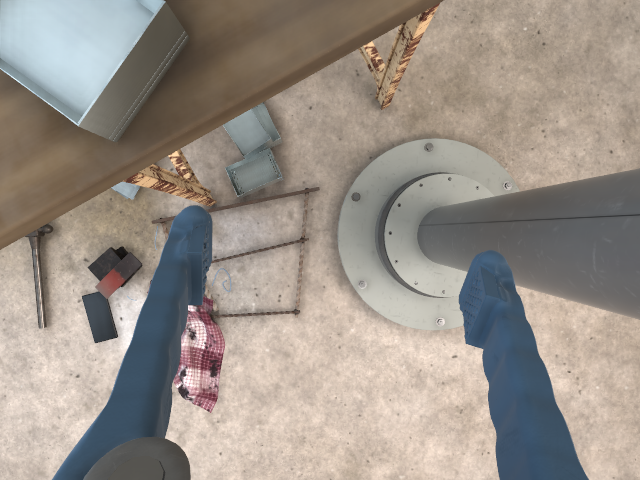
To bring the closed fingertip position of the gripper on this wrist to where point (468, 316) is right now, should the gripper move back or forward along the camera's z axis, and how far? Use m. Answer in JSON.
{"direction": "back", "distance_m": 0.023}

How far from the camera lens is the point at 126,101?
27.8 cm

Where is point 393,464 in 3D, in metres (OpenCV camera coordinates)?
(0.219, 0.670, 1.052)

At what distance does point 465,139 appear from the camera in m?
1.03

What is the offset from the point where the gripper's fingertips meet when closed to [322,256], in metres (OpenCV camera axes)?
(-0.002, 0.041, 0.857)

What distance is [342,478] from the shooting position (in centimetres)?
105.2

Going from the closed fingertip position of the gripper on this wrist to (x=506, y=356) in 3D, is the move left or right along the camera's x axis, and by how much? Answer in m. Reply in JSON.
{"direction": "right", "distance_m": 0.050}

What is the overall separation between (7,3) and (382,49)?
3.013ft

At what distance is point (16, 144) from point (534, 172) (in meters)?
1.15

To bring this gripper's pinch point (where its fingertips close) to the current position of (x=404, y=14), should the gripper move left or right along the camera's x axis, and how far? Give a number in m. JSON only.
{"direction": "right", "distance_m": 0.064}

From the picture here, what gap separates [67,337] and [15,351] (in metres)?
0.16

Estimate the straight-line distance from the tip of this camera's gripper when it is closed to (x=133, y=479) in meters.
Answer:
0.13

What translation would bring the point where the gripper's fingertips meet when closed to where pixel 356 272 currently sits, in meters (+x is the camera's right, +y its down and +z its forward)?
(0.093, 0.083, 0.813)

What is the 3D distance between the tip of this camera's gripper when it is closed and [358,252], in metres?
0.82

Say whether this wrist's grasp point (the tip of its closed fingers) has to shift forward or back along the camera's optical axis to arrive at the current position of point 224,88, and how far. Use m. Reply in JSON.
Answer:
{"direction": "forward", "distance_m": 0.122}

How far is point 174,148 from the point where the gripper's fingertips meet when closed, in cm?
22.1

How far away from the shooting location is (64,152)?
299mm

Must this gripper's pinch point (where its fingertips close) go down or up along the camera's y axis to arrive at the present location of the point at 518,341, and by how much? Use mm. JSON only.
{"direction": "down", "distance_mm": 26}

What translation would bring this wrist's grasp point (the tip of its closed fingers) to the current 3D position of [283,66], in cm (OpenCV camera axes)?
(-4.1, -15.5, 12.2)

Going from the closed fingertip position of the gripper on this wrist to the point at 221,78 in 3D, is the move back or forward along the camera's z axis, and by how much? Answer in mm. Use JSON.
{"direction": "forward", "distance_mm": 122}
